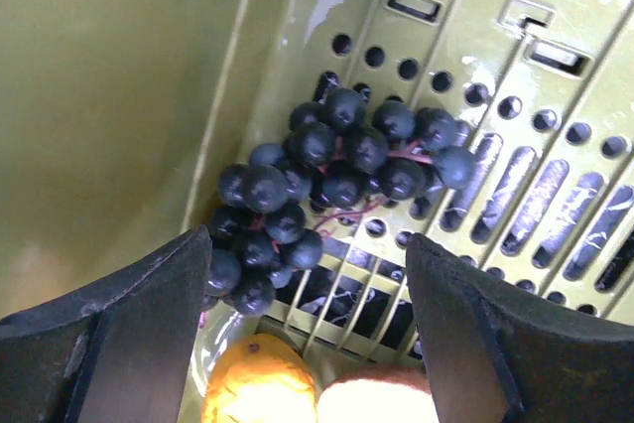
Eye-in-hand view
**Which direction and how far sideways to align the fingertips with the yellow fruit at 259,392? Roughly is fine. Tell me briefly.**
About 0.02 meters left.

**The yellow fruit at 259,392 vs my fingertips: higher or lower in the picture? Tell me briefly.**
The yellow fruit at 259,392 is lower in the picture.

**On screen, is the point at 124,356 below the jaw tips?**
Yes.

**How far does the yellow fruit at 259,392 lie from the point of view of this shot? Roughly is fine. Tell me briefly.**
0.20 meters or so.

